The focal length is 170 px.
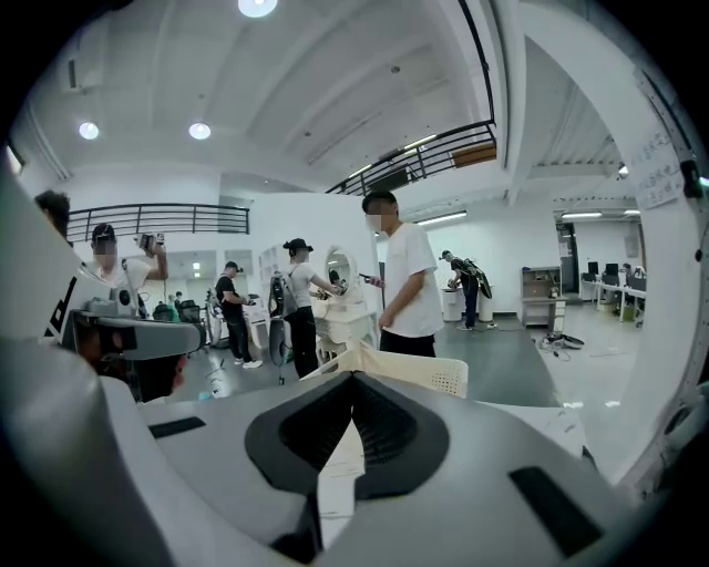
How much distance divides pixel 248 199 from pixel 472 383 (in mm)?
7851

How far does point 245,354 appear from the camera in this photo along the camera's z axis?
212.9 centimetres

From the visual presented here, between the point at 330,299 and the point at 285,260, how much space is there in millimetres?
1220

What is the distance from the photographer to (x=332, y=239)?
2085 mm

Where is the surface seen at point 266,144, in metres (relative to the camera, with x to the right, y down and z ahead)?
(-3.078, -4.970, 4.309)

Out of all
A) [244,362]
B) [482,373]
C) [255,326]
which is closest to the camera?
[482,373]

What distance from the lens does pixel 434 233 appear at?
12.467 feet

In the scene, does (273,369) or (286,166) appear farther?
(286,166)

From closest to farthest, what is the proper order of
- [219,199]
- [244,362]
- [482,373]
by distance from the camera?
1. [482,373]
2. [244,362]
3. [219,199]

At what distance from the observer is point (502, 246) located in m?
2.87

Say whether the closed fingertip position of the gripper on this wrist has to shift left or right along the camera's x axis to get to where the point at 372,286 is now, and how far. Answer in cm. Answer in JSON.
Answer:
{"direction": "right", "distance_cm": 20.0}

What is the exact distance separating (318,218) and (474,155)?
291.3 centimetres

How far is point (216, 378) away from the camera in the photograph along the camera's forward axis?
1.72 meters

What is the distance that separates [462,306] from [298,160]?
7.26m

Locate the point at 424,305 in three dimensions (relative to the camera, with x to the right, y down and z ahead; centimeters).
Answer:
(37.3, 9.4, 85.3)

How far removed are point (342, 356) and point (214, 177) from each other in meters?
6.17

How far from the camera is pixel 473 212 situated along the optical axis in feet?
10.29

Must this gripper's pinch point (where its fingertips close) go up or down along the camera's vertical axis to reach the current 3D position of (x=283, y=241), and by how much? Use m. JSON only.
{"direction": "up", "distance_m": 0.885}

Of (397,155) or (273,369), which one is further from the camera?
(397,155)

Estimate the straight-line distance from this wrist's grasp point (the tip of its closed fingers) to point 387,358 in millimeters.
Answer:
430

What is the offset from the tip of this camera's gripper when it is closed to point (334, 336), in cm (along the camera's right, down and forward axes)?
(-21.4, 45.0, 157.7)

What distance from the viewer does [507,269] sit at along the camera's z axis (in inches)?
112.99

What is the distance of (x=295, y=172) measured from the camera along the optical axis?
5291 mm

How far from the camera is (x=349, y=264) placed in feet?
6.45

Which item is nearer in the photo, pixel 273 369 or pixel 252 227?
pixel 273 369

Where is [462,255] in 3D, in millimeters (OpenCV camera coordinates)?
(2503, -758, 3470)

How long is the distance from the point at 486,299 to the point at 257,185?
775.0 cm
